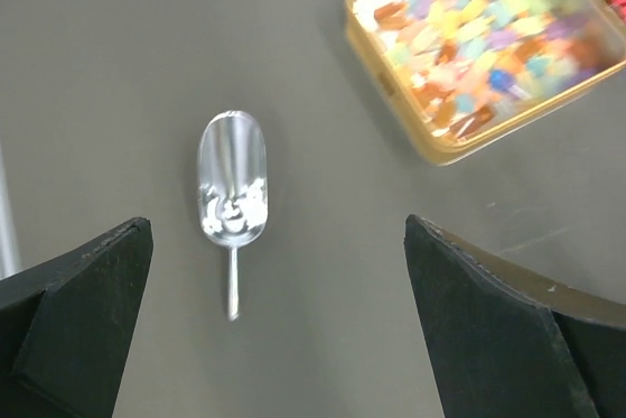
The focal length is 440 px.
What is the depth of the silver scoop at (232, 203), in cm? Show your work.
True span ≈ 18.5 cm
Edges: (232, 111), (232, 319)
Span in the image = 319 − 111 = 208 px
Distance from the camera = focal length × true span ÷ span in the image = 440 × 18.5 ÷ 208 = 39.1 cm
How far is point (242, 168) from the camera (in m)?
0.39
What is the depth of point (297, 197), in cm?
41.6
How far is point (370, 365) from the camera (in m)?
0.37
